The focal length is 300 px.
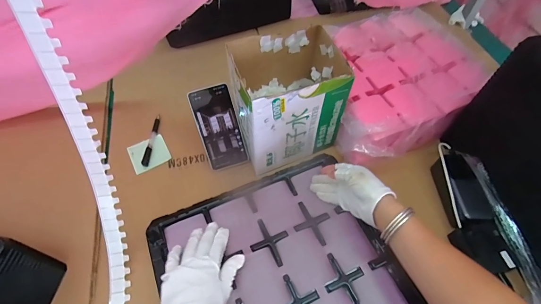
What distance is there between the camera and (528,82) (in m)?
0.442

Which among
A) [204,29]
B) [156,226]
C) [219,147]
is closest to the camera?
[156,226]

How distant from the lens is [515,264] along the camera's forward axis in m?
0.469

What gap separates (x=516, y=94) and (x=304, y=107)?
1.080 feet

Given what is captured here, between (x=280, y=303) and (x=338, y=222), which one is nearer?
(x=280, y=303)

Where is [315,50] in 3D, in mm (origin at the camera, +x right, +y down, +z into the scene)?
(88, -197, 576)

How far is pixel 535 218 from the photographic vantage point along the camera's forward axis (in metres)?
0.459

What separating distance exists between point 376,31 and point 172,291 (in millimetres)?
671

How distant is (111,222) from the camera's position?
472 mm

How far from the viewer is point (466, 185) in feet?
1.753

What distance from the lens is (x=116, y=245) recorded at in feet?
1.584

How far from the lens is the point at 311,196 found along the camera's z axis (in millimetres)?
553

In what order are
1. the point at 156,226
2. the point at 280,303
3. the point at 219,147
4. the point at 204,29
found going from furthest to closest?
the point at 204,29 > the point at 219,147 > the point at 156,226 > the point at 280,303

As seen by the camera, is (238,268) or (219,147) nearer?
(238,268)

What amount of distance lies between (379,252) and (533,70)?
1.174 feet

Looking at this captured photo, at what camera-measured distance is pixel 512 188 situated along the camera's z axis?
1.602ft

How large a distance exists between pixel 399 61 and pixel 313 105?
275 mm

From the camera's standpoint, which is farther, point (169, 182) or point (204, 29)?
point (204, 29)

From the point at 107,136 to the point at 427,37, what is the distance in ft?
2.493

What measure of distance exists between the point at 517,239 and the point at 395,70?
0.370 m

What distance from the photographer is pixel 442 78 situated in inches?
24.06

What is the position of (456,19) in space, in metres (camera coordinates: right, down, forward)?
(0.564, -0.403, 0.897)

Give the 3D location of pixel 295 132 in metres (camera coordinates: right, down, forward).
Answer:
(0.046, -0.035, 0.540)
